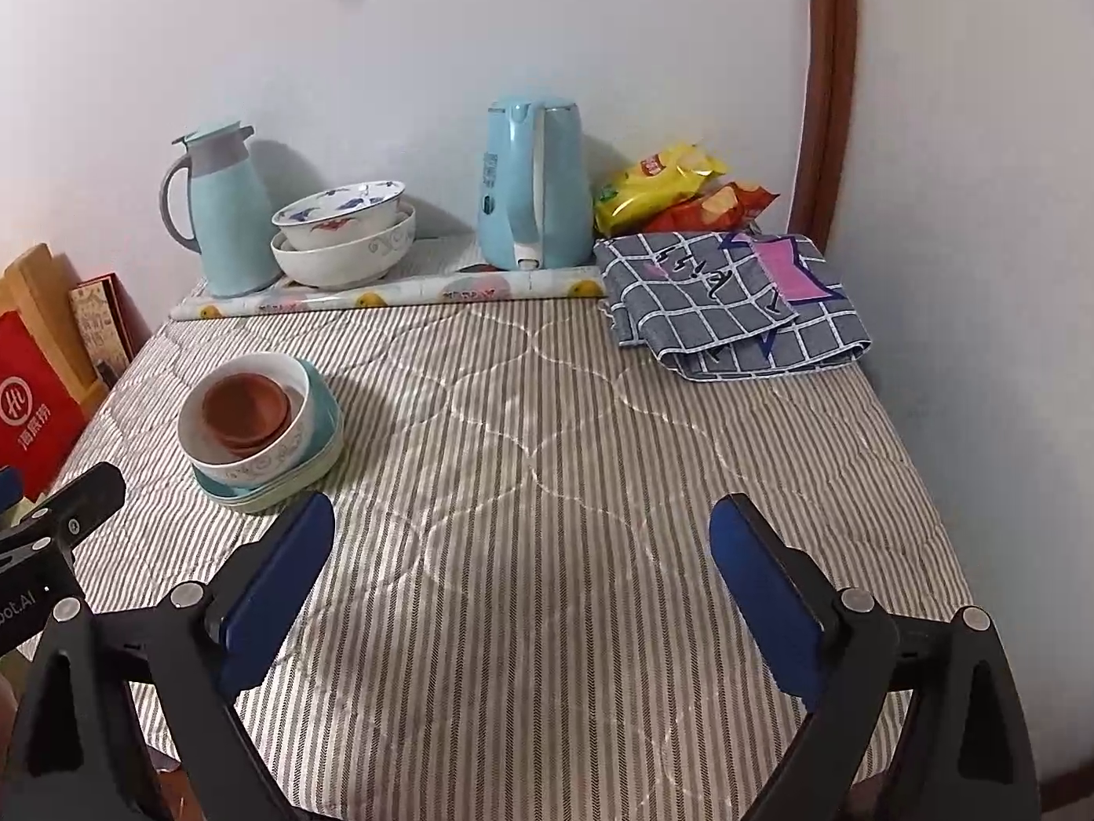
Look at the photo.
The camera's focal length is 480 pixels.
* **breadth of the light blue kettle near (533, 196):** 0.124 metres
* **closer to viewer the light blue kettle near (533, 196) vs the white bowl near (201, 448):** the white bowl
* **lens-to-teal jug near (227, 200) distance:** 0.533 metres
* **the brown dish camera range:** 0.355 metres
